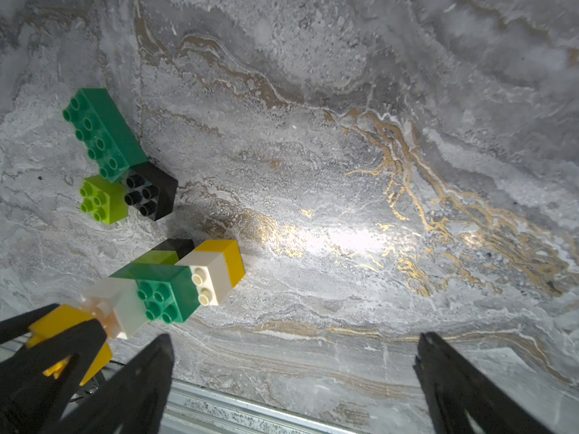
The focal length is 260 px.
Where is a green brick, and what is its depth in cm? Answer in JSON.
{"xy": [92, 112], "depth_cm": 19.9}
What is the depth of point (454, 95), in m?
0.13
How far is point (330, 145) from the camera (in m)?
0.16
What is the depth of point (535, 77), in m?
0.12
